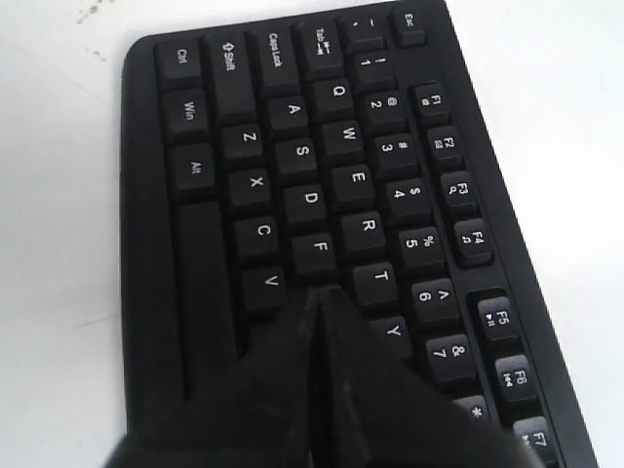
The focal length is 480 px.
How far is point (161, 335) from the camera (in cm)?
16.4
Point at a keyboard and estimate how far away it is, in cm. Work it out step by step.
Position in the image: (304, 150)
Edges: (121, 252), (519, 233)
Span in pixels = √((519 - 121)² + (252 - 233)²) = 398 px
Actual span ≈ 14.7 cm
Depth = focal length · actual span / span in pixels = 480 · 14.7 / 398 = 17.7 cm
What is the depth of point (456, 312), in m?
0.164
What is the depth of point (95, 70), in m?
0.214
